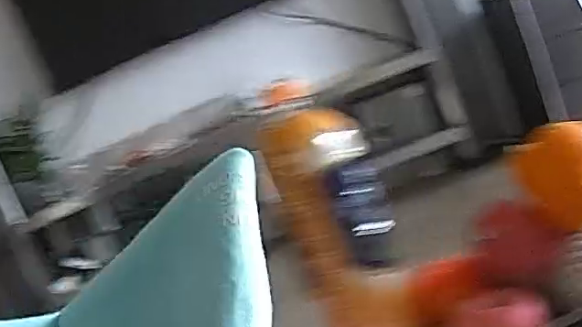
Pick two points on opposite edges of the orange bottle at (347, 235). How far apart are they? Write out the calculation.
True size ~ 8.8 cm
Edges: (301, 252), (393, 220)
Apparent size = sqrt((393 - 301)**2 + (252 - 220)**2) = 97 px
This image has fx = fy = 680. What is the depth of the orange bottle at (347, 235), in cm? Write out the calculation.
Depth = focal length * true size / apparent size = 680 * 8.8 / 97 = 61.7 cm
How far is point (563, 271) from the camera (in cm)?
55.1
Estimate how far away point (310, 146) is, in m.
0.554
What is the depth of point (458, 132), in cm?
236.7
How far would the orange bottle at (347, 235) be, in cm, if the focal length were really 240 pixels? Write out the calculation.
Depth = focal length * true size / apparent size = 240 * 8.8 / 97 = 21.8 cm
